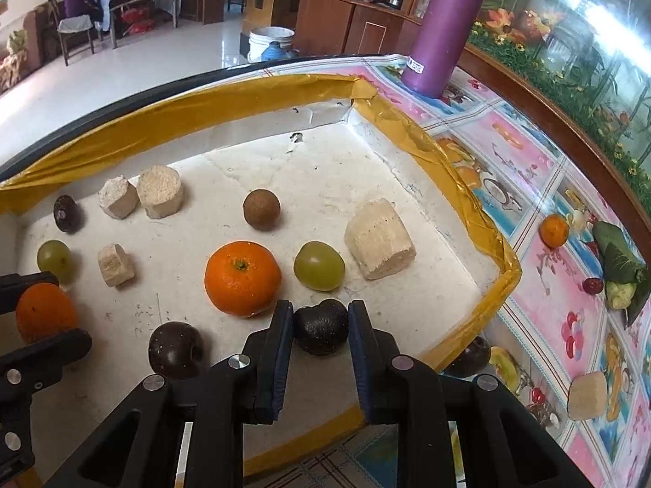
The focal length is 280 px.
- Does the purple bottle near (445, 20) fail to be farther from the lens than the brown round fruit near (262, 209)? Answer in JSON.
- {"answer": "no"}
- In the camera's view, which way would the brown round fruit near (262, 209) need to slide to line up with the purple bottle near (445, 20): right or left? Answer in JSON.
- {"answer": "right"}
- Sweeping across the image from its left edge, which of the purple bottle near (445, 20) or the brown round fruit near (262, 209) would the gripper draw level with first? Answer in JSON.
- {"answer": "the brown round fruit"}
- If a horizontal line swept down the image from its top edge, which would it touch first, the dark wrinkled fruit near (321, 328) or the purple bottle near (445, 20)? Answer in JSON.
- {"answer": "the purple bottle"}
